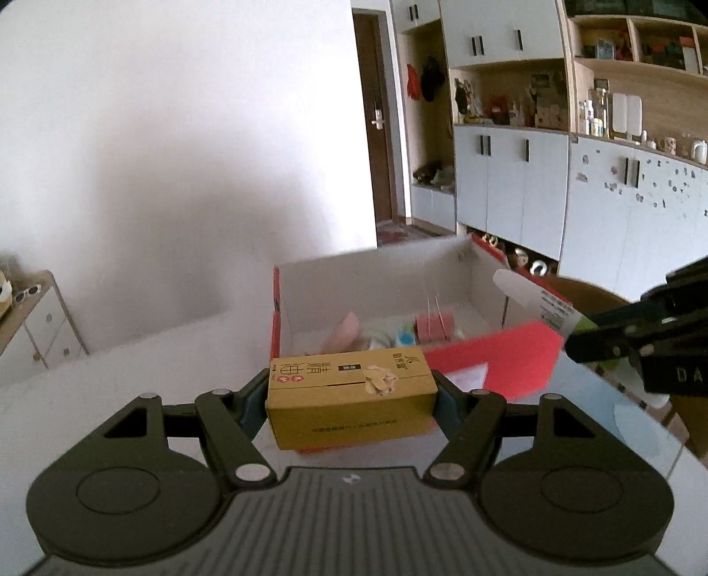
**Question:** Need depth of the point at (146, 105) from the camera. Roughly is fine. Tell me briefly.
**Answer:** Estimated at 76 cm.

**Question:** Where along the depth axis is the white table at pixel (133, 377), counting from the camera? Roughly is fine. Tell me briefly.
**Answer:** I'd say 39 cm.

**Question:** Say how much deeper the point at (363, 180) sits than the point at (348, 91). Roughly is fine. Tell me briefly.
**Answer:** by 18 cm

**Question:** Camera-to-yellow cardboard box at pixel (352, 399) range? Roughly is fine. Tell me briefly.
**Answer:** About 11 cm.

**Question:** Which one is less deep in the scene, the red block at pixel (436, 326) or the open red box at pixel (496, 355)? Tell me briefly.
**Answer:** I'd say the open red box.

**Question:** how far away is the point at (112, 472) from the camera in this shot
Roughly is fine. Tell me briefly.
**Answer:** That's 5 cm.

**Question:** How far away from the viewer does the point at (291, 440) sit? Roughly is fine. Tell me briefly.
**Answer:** 12 cm from the camera.

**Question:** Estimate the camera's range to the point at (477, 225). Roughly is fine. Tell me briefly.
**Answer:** 227 cm or so.

